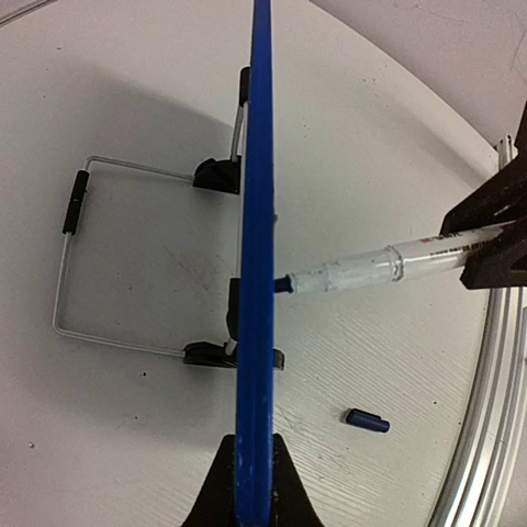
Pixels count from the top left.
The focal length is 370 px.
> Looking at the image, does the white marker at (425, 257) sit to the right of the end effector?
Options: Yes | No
Yes
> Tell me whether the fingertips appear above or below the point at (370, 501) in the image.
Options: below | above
above
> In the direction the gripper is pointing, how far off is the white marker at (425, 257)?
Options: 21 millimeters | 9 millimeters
21 millimeters
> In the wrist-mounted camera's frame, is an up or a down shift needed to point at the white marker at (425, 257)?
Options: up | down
up
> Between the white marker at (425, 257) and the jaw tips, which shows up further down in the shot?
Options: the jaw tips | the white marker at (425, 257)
the jaw tips
